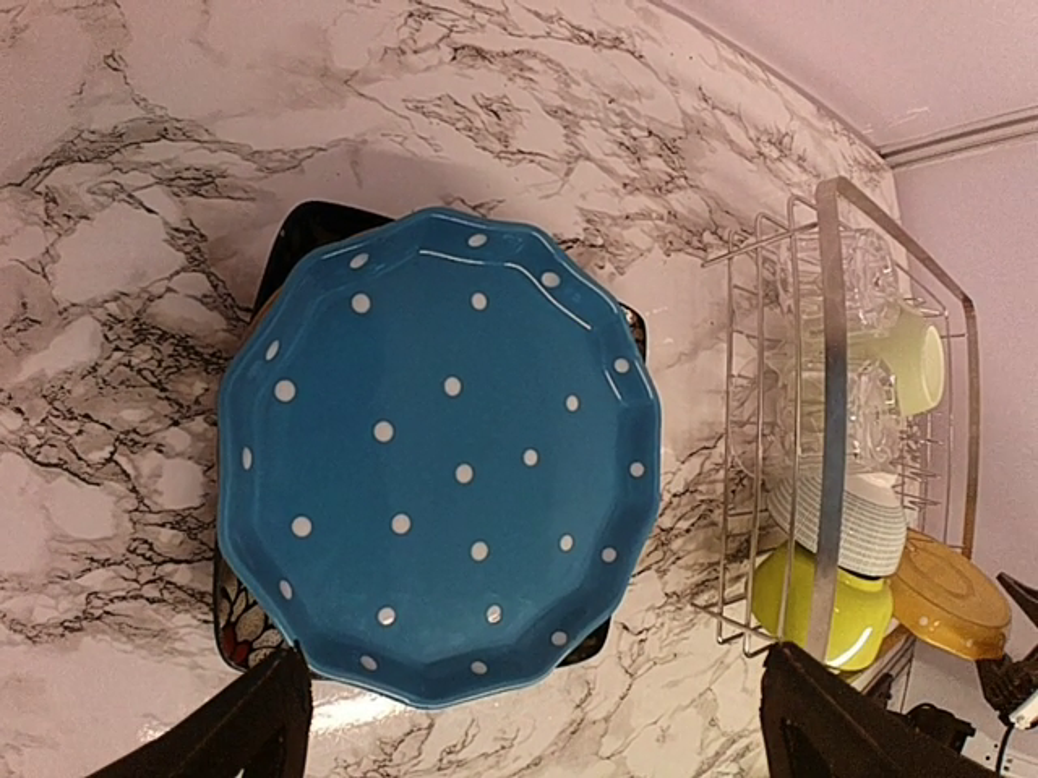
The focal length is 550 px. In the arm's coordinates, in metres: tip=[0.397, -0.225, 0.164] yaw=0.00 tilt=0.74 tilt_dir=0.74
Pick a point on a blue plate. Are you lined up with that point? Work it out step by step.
Blue plate: at (440, 456)
Where the gripper would land if it went straight down: (361, 561)
Gap right in the picture ≈ 0.034 m
Gap up in the picture ≈ 0.038 m
Picture right, in the arm's axes = (cos(yaw), sin(yaw)) = (cos(0.00), sin(0.00)) = (1.000, 0.000)
Picture up, in the arm's axes = (-sin(yaw), cos(yaw)) = (0.000, 1.000)
Move = gap right * picture right + gap up * picture up = 0.034 * (1.000, 0.000) + 0.038 * (0.000, 1.000) = (0.034, 0.038) m
Target = tip + move = (0.397, -0.225) + (0.034, 0.038) = (0.431, -0.187) m
Length of the move = sqrt(0.034^2 + 0.038^2) = 0.051 m
Lined up (within 0.02 m)? 0.051 >= 0.02, so no
